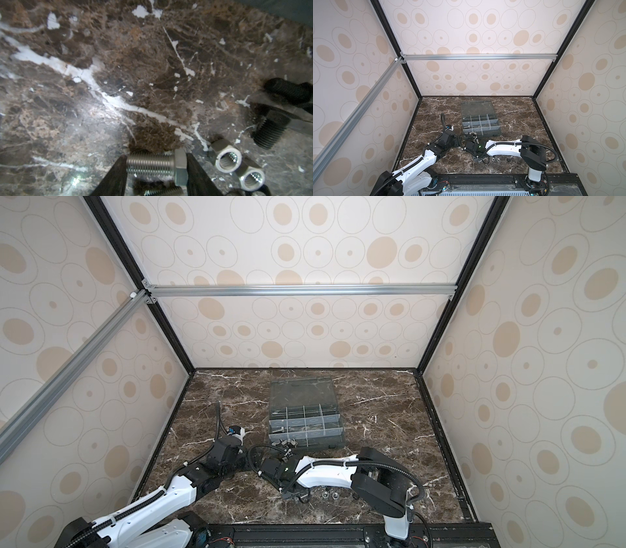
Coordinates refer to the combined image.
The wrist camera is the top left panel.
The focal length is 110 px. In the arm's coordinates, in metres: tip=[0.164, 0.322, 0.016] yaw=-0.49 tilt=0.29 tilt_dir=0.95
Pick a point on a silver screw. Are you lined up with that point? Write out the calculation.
Silver screw: pixel (152, 164)
Where the gripper would land: (156, 160)
Error right in the image ≈ -0.003 m
Error up in the image ≈ 0.002 m
Image right, in the arm's axes = (cos(yaw), sin(yaw)) = (cos(-0.49), sin(-0.49)) = (0.882, -0.471)
Image up, in the arm's axes = (-sin(yaw), cos(yaw)) = (0.471, 0.882)
Move = error right · image right + error up · image up = -0.003 · (0.882, -0.471) + 0.002 · (0.471, 0.882) = (-0.002, 0.003) m
Goal = tip + move = (0.164, 0.322) + (-0.002, 0.003) = (0.162, 0.325) m
Length of the move = √((-0.002)² + 0.003²) = 0.004 m
Lined up (within 0.02 m)? 0.004 < 0.02, so yes
